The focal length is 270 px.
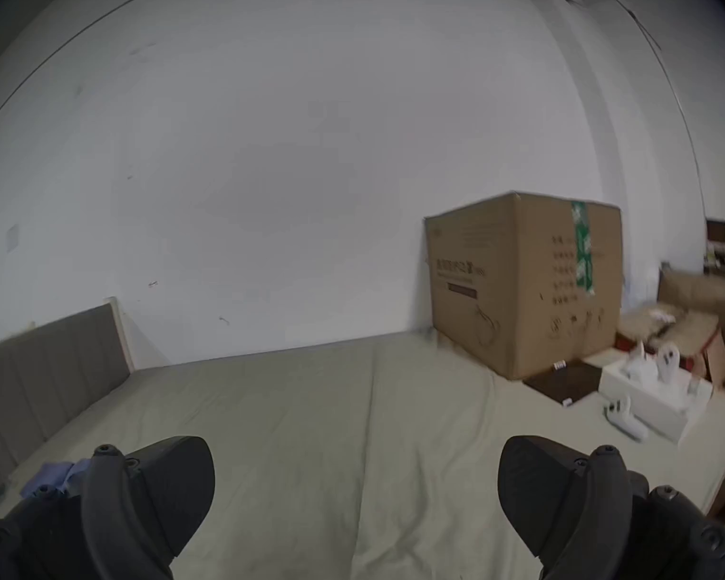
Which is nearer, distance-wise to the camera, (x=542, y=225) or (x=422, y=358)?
(x=542, y=225)

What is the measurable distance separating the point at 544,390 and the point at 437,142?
3.537ft

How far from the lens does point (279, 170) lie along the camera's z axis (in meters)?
1.021

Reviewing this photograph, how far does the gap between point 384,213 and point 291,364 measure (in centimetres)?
71.3

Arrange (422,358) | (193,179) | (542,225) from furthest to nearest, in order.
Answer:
(193,179)
(422,358)
(542,225)

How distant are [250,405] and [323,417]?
22.9 cm

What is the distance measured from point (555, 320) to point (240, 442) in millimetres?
846

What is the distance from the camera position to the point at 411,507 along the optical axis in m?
0.303

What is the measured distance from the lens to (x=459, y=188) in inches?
45.25

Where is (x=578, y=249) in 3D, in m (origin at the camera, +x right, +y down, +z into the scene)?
(0.604, -0.129, 0.599)

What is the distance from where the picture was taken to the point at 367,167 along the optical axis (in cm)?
107.6

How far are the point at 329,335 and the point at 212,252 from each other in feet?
2.037

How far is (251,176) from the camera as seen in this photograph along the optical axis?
3.298 ft

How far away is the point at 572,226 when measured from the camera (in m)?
0.589

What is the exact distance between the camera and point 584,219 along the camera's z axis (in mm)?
593

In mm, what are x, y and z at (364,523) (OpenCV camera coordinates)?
(6, 325, 283)

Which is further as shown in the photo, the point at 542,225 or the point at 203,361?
the point at 203,361

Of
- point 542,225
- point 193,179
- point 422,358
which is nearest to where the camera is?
point 542,225

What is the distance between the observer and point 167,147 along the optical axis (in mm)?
912

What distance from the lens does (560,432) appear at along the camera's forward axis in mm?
386

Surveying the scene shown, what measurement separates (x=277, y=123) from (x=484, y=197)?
99.2 cm

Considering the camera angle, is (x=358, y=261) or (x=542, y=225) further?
(x=358, y=261)

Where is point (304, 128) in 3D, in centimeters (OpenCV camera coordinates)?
(-23.6, -69.4, 100.9)
